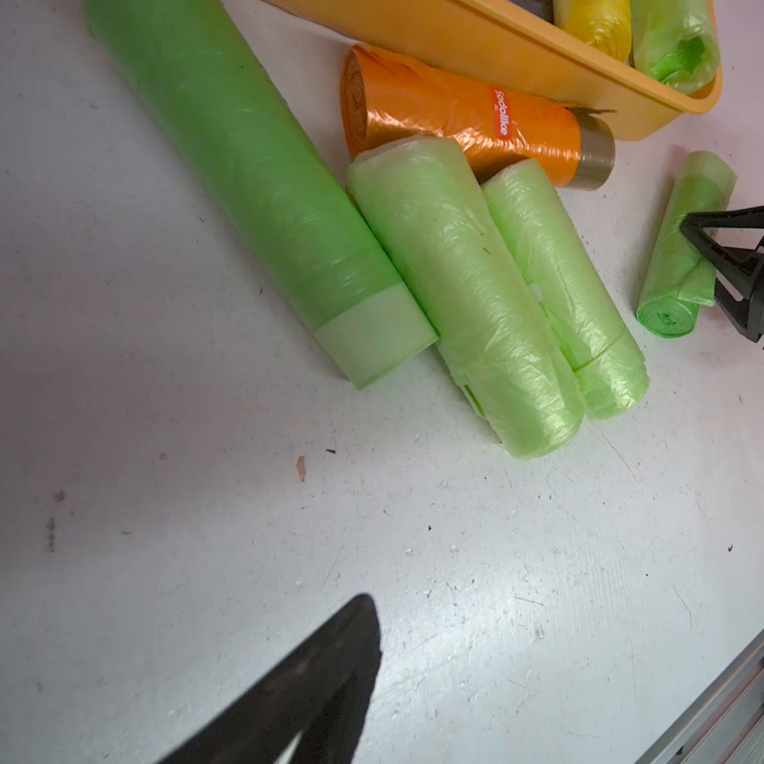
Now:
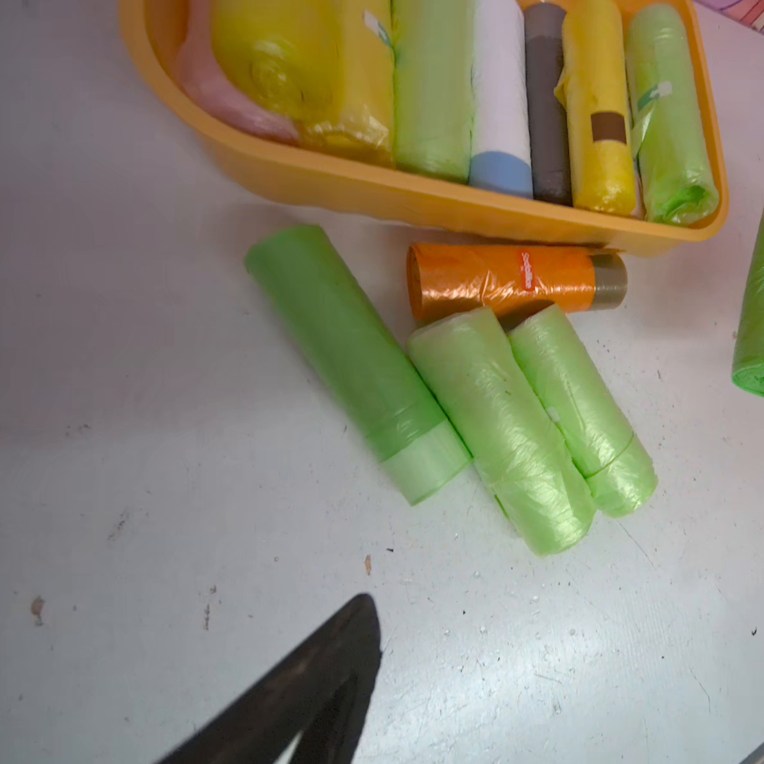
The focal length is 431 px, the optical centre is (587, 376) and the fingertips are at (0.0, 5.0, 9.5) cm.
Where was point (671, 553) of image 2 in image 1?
[654, 467]
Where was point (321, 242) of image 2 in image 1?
[216, 3]
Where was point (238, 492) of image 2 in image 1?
[95, 361]
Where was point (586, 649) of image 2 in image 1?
[570, 568]
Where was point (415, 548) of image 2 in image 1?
[365, 450]
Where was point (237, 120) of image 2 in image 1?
out of view
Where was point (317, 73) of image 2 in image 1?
out of view
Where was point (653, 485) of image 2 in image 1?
[645, 383]
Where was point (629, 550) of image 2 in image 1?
[612, 463]
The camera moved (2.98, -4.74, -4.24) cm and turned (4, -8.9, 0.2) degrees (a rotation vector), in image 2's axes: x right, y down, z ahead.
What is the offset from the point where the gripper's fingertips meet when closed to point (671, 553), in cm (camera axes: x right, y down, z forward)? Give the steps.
Same point in image 1: (654, 467)
Lens distortion: small
Corrected for the turn = (654, 467) rotated by (-4, 8.9, -0.2) degrees = (727, 503)
Shift in x = 727 - 671 = 56 px
Pixels from centre = 727 - 587 = 140 px
Depth = (focal length · move right - pixels from centre · move ahead) / shift = (431 · 2.98 - 140 · (-4.24)) / 56 = (1284.38 - (-593.6)) / 56 = 1877.98 / 56 = 33.5 cm
Right of the camera ≈ 6.5 cm
Down from the camera ≈ 12.8 cm
Offset = (right, down, depth) - fingertips = (6.5, 12.8, 33.5) - (0.0, 5.0, 9.5) = (6.5, 7.8, 24.0) cm
Is that point where the fingertips would close? no
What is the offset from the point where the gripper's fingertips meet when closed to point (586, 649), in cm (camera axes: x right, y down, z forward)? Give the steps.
Same point in image 1: (570, 568)
Lens distortion: small
Corrected for the turn = (570, 568) rotated by (-4, 8.9, -0.2) degrees = (639, 607)
Shift in x = 639 - 586 = 53 px
Pixels from centre = 639 - 587 = 52 px
Depth = (focal length · move right - pixels from centre · move ahead) / shift = (431 · 2.98 - 52 · (-4.24)) / 53 = (1284.38 - (-220.48)) / 53 = 1504.86 / 53 = 28.4 cm
Right of the camera ≈ -0.1 cm
Down from the camera ≈ 16.9 cm
Offset = (right, down, depth) - fingertips = (-0.1, 16.9, 28.4) - (0.0, 5.0, 9.5) = (-0.1, 11.9, 18.9) cm
Is that point where the fingertips would close? no
